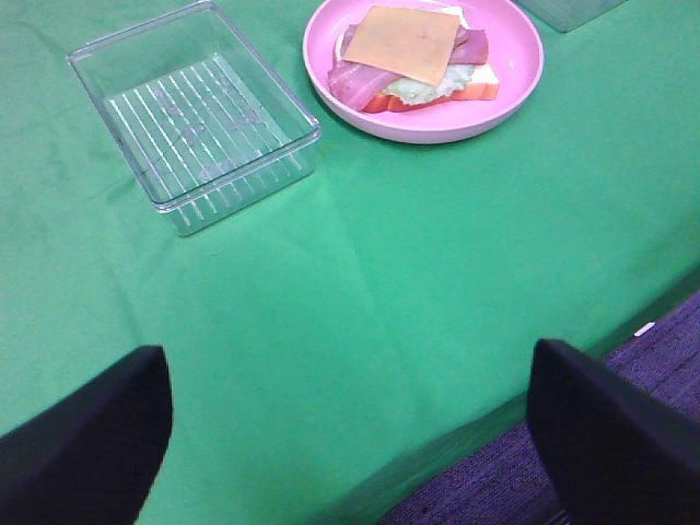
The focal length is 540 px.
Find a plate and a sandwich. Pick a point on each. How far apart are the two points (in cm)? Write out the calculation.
Plate: pixel (516, 55), depth ≈ 49.5 cm
Sandwich: pixel (405, 59), depth ≈ 46.1 cm
Offset in the image plane ≈ 10.6 cm
Depth offset = 49.5 - 46.1 = 3.4 cm
Straight-line distance = sqrt(offset in the image plane^2 + depth offset^2) = sqrt(10.6^2 + 3.4^2) = 11.1 cm
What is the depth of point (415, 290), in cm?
38.7
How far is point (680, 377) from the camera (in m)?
1.149
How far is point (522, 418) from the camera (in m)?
0.369
